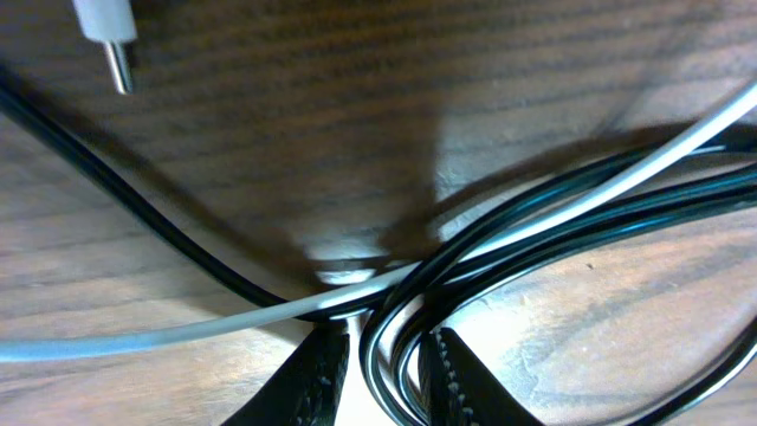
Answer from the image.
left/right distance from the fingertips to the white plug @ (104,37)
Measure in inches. 1.4 to the left
